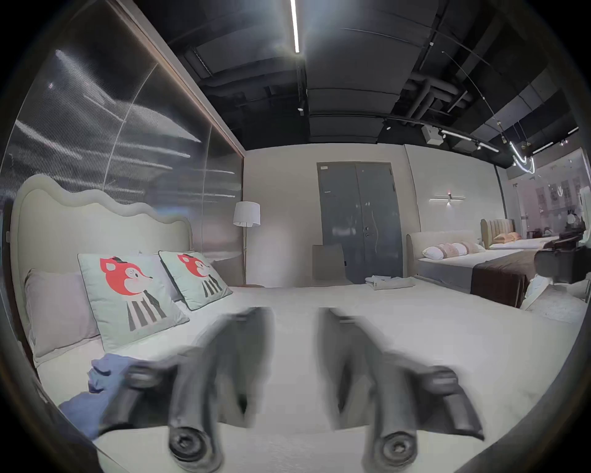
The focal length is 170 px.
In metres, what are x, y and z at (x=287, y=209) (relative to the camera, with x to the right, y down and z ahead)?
(-0.155, -0.450, 2.967)

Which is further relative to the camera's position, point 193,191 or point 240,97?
point 240,97

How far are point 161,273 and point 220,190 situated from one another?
5.704 ft

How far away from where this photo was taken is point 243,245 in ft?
9.607

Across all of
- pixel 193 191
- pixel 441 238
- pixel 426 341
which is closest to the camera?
pixel 426 341

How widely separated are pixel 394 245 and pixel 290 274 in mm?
1896

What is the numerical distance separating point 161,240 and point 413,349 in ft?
5.120

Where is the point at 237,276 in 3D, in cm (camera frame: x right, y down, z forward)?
(-91.5, 62.7, 259.1)

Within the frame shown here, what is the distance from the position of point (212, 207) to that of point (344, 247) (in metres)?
2.116

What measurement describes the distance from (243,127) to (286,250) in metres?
2.802

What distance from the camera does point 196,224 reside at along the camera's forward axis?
1.692 meters

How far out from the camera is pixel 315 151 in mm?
3022

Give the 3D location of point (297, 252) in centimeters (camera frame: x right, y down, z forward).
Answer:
(1.7, 26.8, 289.0)

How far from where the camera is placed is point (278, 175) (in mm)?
3035

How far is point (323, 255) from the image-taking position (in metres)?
2.036

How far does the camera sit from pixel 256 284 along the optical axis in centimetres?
285.5

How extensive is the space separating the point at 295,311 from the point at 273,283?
6.979ft

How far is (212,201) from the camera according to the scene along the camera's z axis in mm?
2065

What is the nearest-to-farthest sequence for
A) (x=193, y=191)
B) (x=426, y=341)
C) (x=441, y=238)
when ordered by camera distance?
(x=426, y=341)
(x=193, y=191)
(x=441, y=238)

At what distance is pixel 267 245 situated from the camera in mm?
2915

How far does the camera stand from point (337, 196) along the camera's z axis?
2.936 meters

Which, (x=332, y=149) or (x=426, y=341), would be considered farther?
(x=332, y=149)
